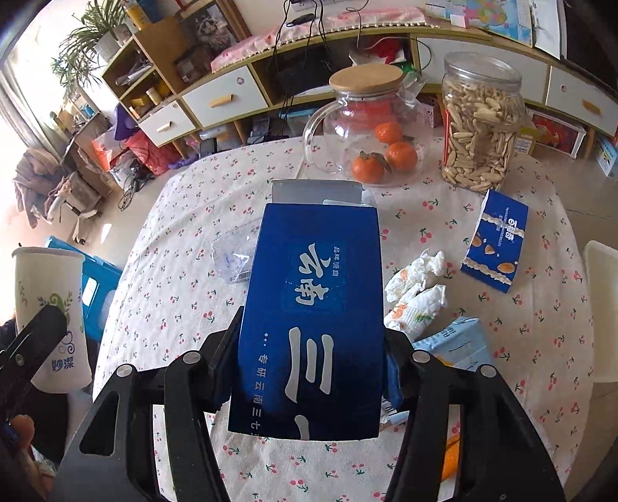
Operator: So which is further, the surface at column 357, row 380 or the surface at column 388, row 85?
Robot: the surface at column 388, row 85
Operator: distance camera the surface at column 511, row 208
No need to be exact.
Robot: 19cm
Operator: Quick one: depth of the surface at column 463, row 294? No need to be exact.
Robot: 19cm
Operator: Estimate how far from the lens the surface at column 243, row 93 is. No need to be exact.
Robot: 75cm
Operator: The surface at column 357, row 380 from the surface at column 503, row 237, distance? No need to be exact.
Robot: 21cm
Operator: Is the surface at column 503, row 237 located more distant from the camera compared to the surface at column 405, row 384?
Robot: yes
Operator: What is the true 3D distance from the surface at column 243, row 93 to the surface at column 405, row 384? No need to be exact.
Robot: 98cm
